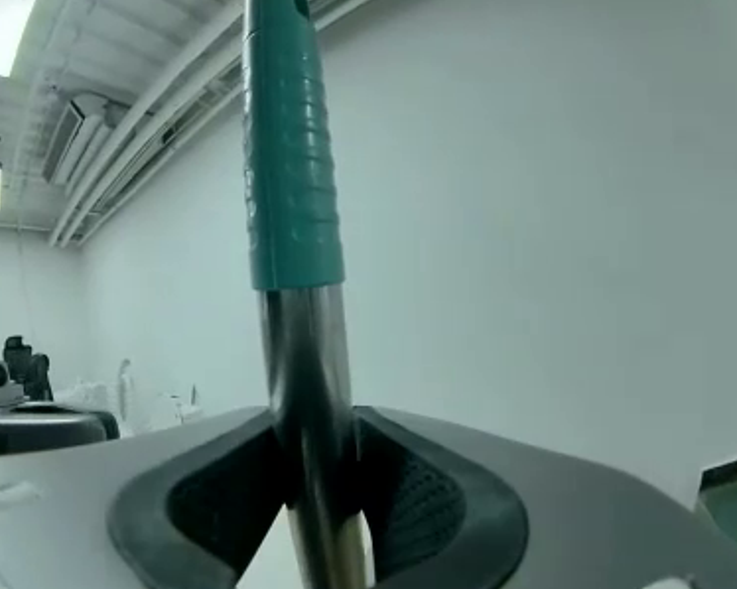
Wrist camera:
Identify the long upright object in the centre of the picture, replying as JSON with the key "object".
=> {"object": "metal rod with a teal ridged handle"}
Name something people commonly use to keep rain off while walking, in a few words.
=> An umbrella
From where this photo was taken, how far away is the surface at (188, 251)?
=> About 169.5 centimetres.
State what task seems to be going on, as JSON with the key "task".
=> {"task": "gripping a long-handled tool by its shaft"}
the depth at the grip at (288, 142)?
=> Looks like 7.3 centimetres.
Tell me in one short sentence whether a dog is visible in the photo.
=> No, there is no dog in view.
